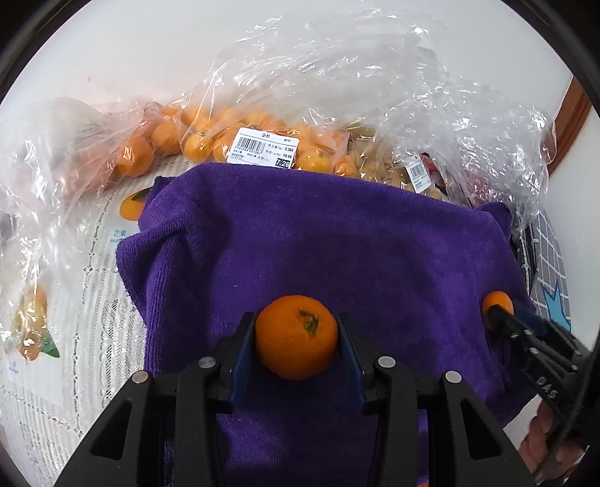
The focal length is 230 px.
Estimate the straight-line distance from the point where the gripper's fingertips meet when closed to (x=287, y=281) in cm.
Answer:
2.8

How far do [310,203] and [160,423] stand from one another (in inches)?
6.26

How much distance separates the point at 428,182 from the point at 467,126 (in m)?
0.111

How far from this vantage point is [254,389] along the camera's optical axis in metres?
0.111

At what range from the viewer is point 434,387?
6.2 cm

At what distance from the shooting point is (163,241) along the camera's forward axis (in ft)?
0.351

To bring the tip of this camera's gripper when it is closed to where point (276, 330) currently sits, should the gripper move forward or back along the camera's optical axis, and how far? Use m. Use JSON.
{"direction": "back", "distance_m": 0.033}

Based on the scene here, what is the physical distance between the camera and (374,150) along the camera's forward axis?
20.2cm

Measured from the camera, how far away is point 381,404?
6.1 cm

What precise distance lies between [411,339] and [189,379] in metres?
0.143

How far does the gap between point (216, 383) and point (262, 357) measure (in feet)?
0.113

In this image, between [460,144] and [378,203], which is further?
[460,144]

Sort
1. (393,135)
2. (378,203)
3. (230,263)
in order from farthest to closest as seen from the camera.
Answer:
(393,135), (378,203), (230,263)

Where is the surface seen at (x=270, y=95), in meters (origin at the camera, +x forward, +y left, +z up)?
(0.180, 0.025, 0.158)

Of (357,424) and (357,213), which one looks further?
(357,213)

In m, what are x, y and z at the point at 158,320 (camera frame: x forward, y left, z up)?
(0.090, 0.064, -0.028)

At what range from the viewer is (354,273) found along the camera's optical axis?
161 mm

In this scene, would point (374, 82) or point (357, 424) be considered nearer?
point (357, 424)

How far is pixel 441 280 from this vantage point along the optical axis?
176mm

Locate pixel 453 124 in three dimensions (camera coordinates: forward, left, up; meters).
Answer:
(0.194, -0.188, 0.163)

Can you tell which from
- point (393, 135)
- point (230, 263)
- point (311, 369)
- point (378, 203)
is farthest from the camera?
point (393, 135)

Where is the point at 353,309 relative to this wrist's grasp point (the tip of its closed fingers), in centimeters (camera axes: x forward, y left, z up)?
(1.6, -3.7, 0.2)

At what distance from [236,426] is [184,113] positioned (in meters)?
0.263

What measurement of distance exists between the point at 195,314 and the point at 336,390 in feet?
0.302

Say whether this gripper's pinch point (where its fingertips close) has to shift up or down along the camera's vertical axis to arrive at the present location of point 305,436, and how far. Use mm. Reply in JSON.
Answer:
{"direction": "down", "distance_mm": 65}

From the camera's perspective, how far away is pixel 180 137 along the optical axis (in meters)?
0.179

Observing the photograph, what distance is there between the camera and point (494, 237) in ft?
0.647
